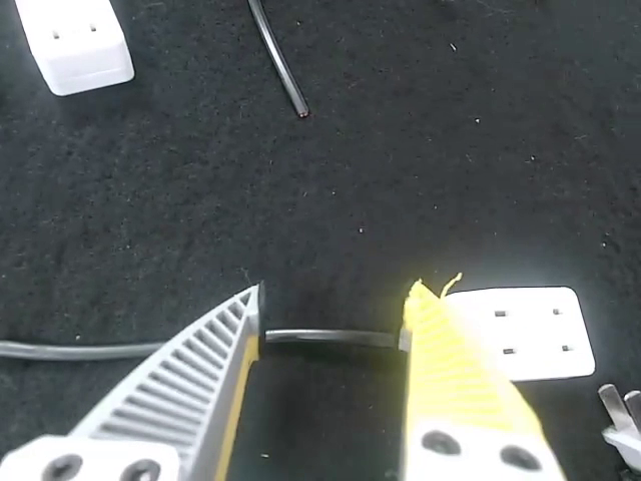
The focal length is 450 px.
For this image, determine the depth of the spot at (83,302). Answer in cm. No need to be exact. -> 15 centimetres
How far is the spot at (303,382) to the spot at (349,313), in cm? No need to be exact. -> 3 centimetres
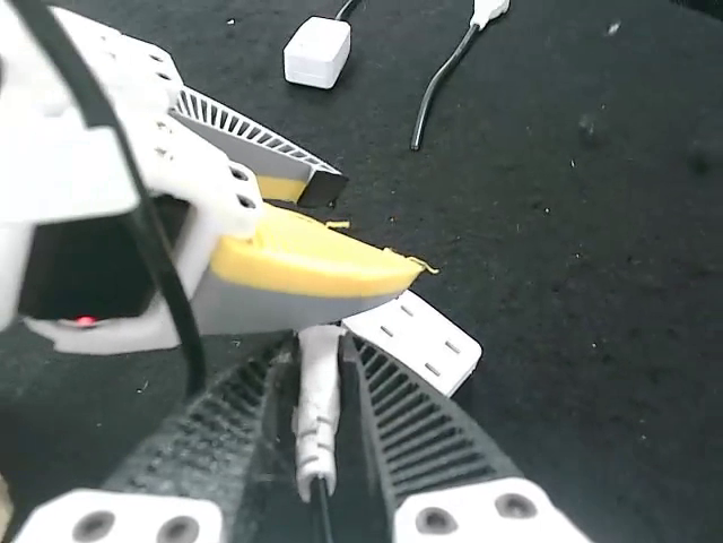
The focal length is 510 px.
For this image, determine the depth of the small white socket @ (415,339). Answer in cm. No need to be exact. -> 18 centimetres
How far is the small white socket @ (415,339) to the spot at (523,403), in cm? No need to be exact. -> 5 centimetres
